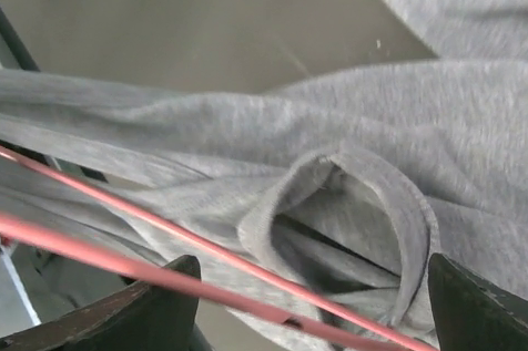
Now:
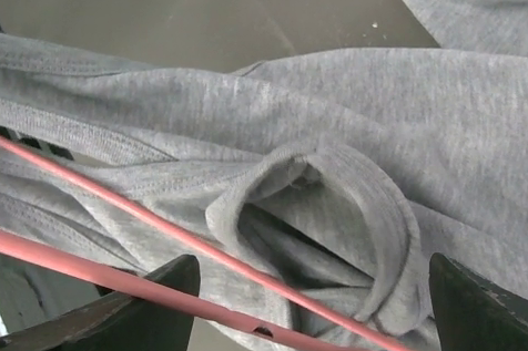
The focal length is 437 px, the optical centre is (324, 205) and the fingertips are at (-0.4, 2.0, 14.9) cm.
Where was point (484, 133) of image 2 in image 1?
[486, 130]
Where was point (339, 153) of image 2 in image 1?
[359, 154]
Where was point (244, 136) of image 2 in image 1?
[271, 150]
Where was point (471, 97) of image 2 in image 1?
[473, 100]
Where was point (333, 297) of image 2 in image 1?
[362, 300]
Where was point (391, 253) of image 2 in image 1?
[412, 243]
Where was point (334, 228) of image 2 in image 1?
[358, 231]
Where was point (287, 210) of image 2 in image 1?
[314, 218]
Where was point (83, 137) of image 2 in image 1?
[128, 163]
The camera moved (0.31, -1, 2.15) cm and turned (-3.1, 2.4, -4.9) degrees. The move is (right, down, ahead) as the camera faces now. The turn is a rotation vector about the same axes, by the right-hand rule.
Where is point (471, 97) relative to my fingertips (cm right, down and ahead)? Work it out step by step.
Same point in image 1: (473, 100)
Lens distortion: small
Corrected for the turn = (473, 100) rotated by (3.1, -2.4, 4.9) degrees = (464, 89)
Parallax in y = 89 - 97 = -8 px, too small to triangulate
Depth ≈ 17.8 cm
Right of the camera = (x - centre x) × depth / focal length = (471 - 324) × 17.8 / 437 = 6.0 cm
Down from the camera = (y - centre y) × depth / focal length = (97 - 205) × 17.8 / 437 = -4.4 cm
Offset = (right, down, depth) - fingertips = (6.0, -4.4, 17.8) - (-0.4, 2.0, 14.9) = (6.4, -6.4, 2.9) cm
Would the fingertips close on that exact spot? no
